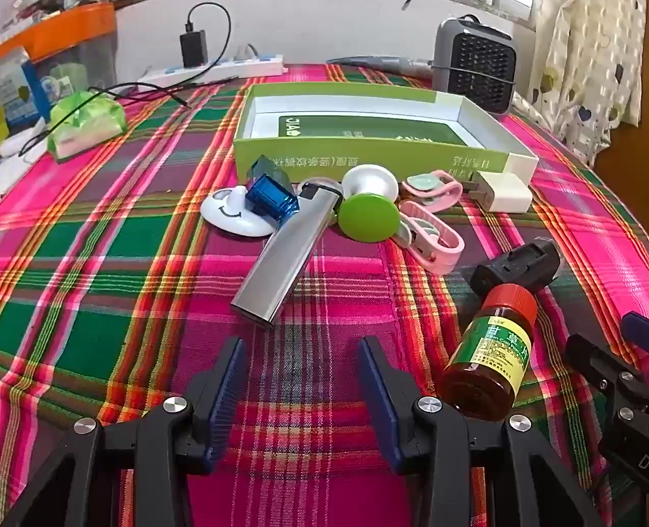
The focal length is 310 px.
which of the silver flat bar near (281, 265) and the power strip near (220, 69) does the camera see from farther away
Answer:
The power strip.
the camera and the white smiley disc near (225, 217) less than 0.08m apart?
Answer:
No.
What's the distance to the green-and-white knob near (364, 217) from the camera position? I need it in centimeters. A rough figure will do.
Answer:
16cm.
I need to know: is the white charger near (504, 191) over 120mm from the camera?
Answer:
Yes.
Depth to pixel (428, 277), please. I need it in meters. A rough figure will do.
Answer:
0.16m.
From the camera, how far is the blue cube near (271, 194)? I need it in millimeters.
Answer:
147mm.
